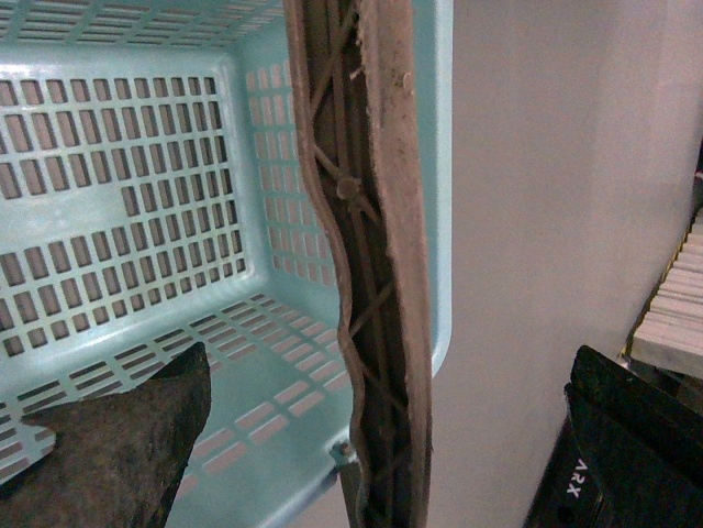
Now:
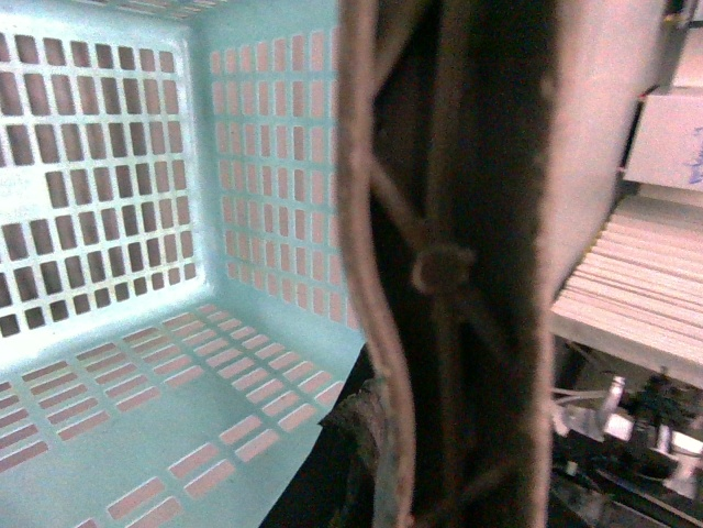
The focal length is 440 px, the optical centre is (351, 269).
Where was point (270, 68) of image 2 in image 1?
hidden
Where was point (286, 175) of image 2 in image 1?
hidden
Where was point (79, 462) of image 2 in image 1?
out of view
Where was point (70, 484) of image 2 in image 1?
out of view
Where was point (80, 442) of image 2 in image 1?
out of view
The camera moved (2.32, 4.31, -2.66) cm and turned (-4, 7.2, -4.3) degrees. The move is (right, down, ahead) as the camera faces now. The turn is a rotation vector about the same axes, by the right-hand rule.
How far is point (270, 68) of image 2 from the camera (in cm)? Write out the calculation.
In image 1: hidden, so can't triangulate
Depth by eye ≈ 26.0 cm
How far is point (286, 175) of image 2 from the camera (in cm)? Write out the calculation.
In image 1: hidden, so can't triangulate
Depth by eye ≈ 28.0 cm
